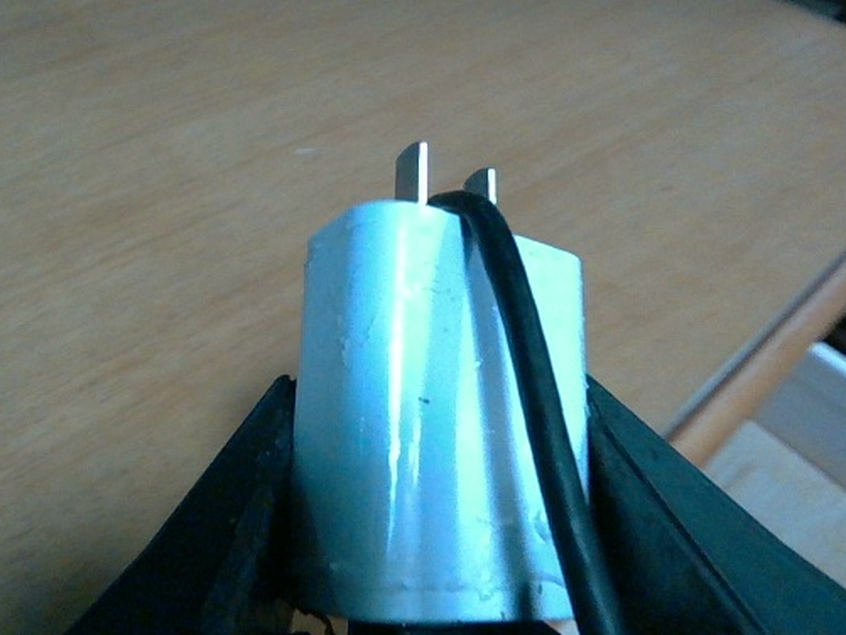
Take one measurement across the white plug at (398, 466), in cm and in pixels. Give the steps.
Actual size ≈ 4.9 cm
Endpoints: (339, 216), (436, 622)
Size in pixels = √((436 - 339)² + (622 - 216)²) = 417 px
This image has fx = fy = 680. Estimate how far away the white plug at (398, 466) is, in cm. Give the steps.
Depth = focal length · actual size / size in pixels = 680 · 4.9 / 417 = 8.0 cm
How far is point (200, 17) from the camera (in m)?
0.309
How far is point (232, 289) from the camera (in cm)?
18.9
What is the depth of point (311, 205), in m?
0.219
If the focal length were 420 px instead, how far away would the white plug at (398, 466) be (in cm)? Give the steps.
Depth = focal length · actual size / size in pixels = 420 · 4.9 / 417 = 4.9 cm
